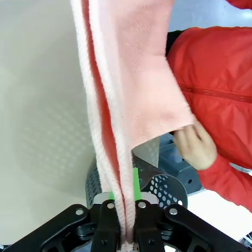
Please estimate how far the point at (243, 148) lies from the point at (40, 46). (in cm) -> 53.1 centimetres
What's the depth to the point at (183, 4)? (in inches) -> 57.7 inches
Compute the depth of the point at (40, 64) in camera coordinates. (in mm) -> 440 millimetres
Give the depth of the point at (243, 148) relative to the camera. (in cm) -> 37.8 centimetres
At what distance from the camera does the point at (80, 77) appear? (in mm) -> 484 millimetres
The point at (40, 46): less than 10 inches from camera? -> No
